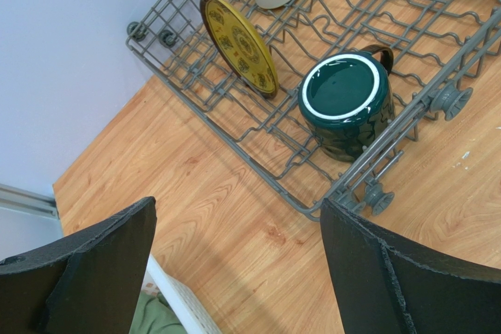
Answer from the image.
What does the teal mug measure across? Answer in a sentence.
I'd estimate 8.4 centimeters.
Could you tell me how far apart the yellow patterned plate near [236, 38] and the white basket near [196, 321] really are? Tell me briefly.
Close to 32.4 centimeters.
